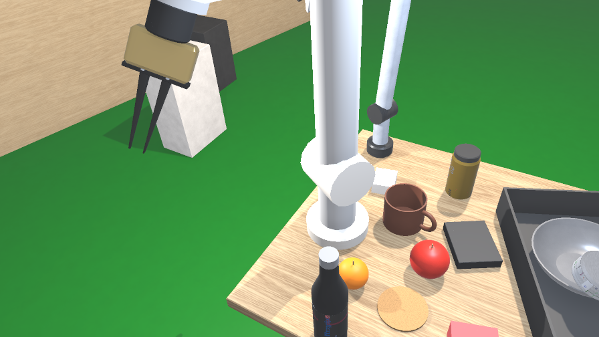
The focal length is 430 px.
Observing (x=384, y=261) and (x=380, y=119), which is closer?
(x=384, y=261)

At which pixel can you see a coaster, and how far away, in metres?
(402, 309), 0.818 metres

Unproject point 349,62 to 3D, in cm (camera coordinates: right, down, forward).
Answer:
(8.0, -16.9, 69.2)

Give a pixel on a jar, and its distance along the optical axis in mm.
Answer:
(462, 171), 975 mm

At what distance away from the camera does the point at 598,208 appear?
95.1 cm

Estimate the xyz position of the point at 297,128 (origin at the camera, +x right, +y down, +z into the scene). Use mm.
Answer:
(-15, -264, 2841)

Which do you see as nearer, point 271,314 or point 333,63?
point 333,63

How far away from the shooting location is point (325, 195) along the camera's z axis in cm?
88.7

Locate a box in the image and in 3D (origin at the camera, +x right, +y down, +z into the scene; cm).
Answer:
(472, 245), at (35.9, 15.9, 90.2)

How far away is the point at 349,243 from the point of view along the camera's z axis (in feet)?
3.041

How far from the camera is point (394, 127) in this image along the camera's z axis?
9.128 feet

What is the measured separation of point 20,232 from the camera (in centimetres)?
226.0

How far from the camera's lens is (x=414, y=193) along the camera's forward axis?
985 mm

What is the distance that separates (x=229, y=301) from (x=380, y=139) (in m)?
0.567

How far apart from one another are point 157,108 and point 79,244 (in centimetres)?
186.2

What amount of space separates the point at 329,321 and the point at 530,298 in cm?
37.5

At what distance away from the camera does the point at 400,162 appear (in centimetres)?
115.5

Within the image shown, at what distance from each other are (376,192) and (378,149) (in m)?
0.140

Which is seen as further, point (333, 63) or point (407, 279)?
point (407, 279)

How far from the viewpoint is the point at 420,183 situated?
1.087 m
